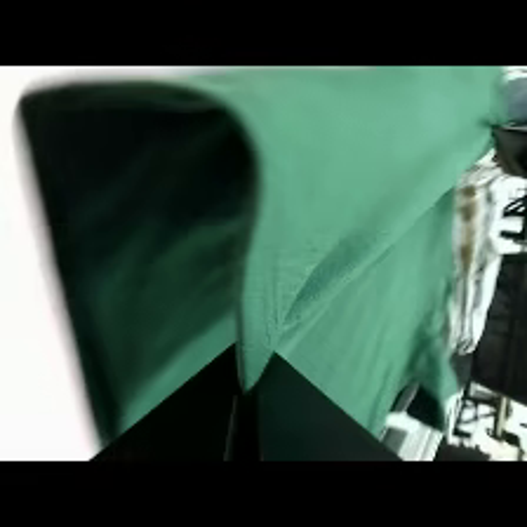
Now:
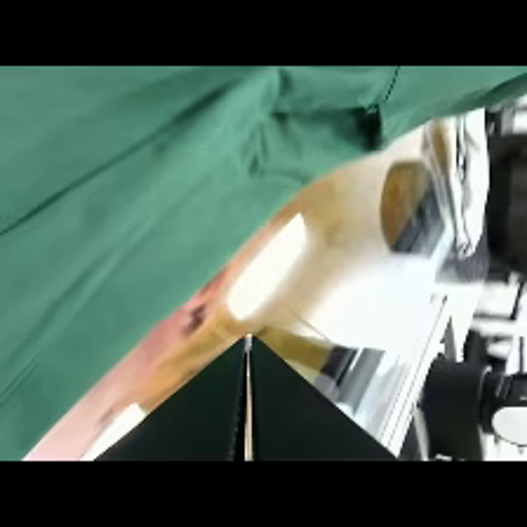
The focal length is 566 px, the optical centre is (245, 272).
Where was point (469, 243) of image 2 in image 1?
[471, 341]
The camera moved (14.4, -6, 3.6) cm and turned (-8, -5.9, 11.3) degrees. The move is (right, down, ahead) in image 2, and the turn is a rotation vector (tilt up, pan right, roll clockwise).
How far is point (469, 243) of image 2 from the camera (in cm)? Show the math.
Same point in image 1: (471, 341)
Lens distortion: small
Corrected for the turn = (471, 341) rotated by (8, 5.9, -11.3) degrees = (543, 210)
Parallax in x = 543 - 469 = 74 px
Pixels from centre = 543 - 245 = 298 px
Depth = (focal length · move right - pixels from centre · move ahead) / parallax = (566 · 14.4 - 298 · 3.6) / 74 = (8150.4 - 1072.8) / 74 = 7077.6 / 74 = 95.6 cm
